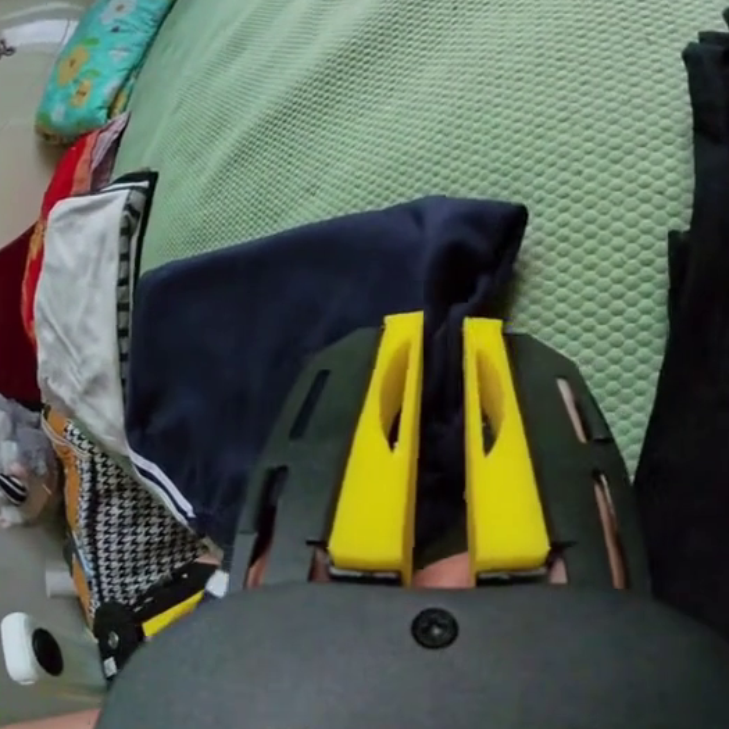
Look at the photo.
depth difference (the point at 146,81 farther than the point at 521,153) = 0.516 m
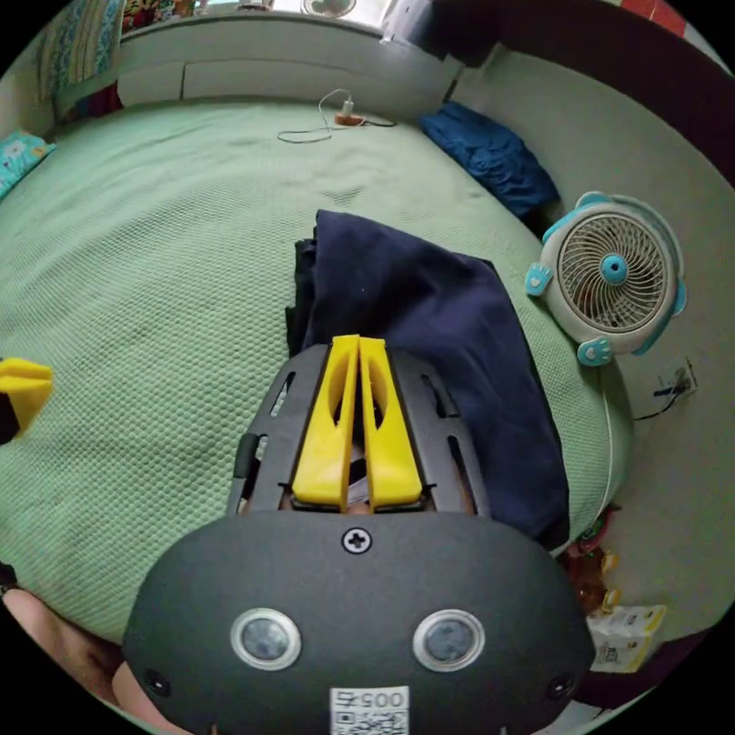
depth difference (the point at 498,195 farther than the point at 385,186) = 0.190 m
